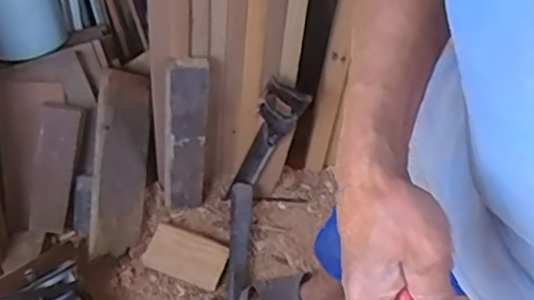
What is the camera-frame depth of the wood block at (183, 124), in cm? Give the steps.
Edges: (187, 57), (185, 209)
Physical size across the line of sight ≈ 32.3 cm
Size in pixels = sqrt((187 - 185)^2 + (209 - 57)^2) = 152 px
Focal length ≈ 610 px
Depth = focal length * physical size / size in pixels = 610 * 32.3 / 152 = 129.6 cm
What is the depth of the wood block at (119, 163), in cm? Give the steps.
Edges: (126, 70), (113, 257)
Physical size across the line of sight ≈ 40.2 cm
Size in pixels = sqrt((126 - 113)^2 + (257 - 70)^2) = 187 px
Depth = focal length * physical size / size in pixels = 610 * 40.2 / 187 = 131.1 cm
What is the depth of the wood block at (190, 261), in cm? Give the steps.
Edges: (149, 242), (223, 272)
Physical size across the line of sight ≈ 17.6 cm
Size in pixels = sqrt((223 - 149)^2 + (272 - 242)^2) = 80 px
Depth = focal length * physical size / size in pixels = 610 * 17.6 / 80 = 134.2 cm
